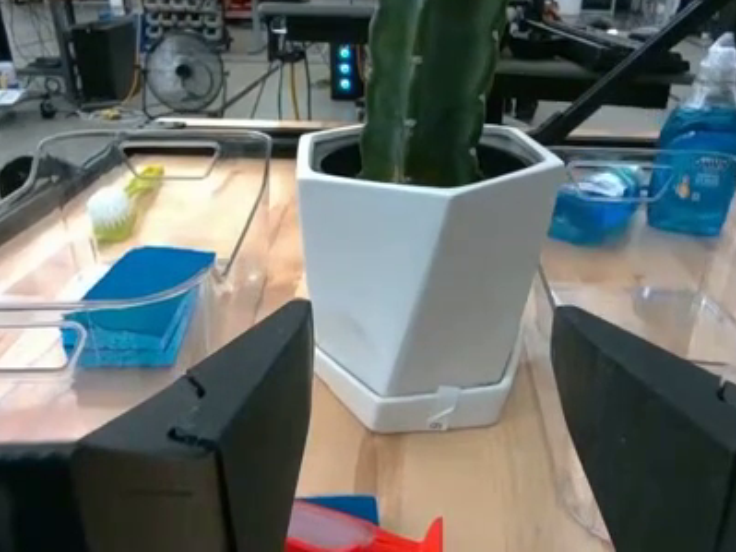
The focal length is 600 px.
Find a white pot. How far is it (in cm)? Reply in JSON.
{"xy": [423, 253], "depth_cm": 27.6}
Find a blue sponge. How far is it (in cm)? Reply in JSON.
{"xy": [135, 333], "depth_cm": 34.7}
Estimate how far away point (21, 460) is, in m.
0.035
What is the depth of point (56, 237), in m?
0.511
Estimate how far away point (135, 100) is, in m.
3.459
